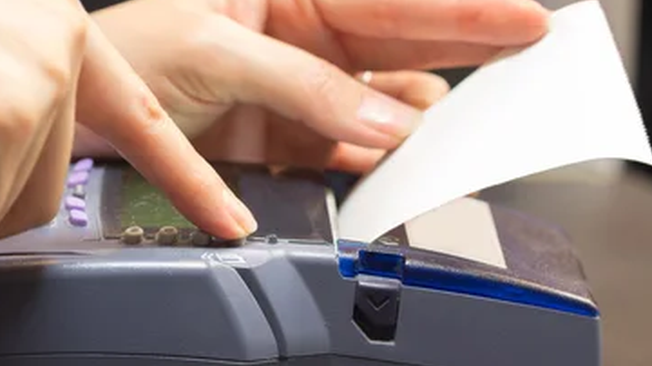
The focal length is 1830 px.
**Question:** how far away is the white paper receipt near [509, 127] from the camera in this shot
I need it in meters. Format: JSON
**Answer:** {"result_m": 0.458}

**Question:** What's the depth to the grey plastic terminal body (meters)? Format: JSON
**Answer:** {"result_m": 0.438}

